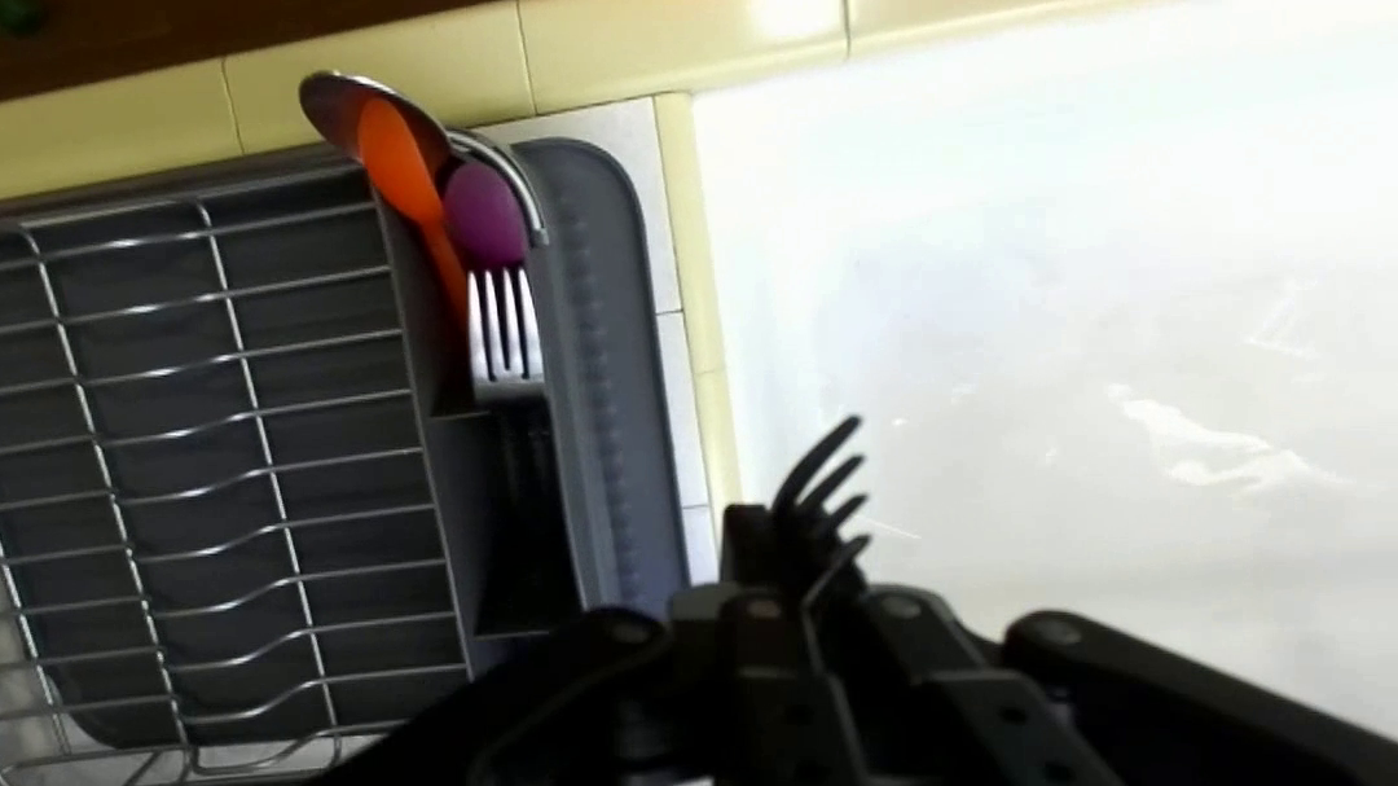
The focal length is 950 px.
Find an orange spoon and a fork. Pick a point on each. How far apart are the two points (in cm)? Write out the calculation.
Orange spoon: pixel (391, 157), depth ~ 32.5 cm
Fork: pixel (506, 354), depth ~ 34.7 cm
Gap in the image plane ~ 7.5 cm
Depth gap = 34.7 - 32.5 = 2.2 cm
Distance = sqrt(gap in the image plane**2 + depth gap**2) = sqrt(7.5**2 + 2.2**2) = 7.8 cm
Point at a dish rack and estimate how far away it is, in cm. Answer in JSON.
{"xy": [179, 461], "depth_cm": 50.0}
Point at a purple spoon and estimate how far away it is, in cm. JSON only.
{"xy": [483, 211], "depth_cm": 32.9}
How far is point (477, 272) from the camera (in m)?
0.350
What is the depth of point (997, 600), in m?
0.706
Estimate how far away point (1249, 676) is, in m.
0.696
